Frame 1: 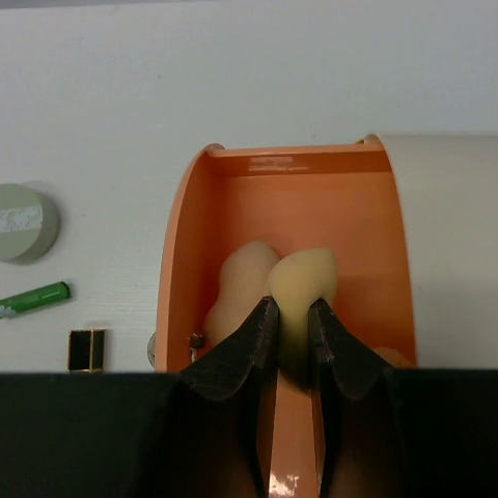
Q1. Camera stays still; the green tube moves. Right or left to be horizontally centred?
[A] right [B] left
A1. A

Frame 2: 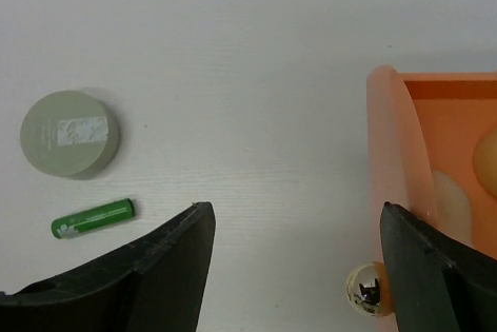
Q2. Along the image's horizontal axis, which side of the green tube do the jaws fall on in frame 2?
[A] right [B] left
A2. A

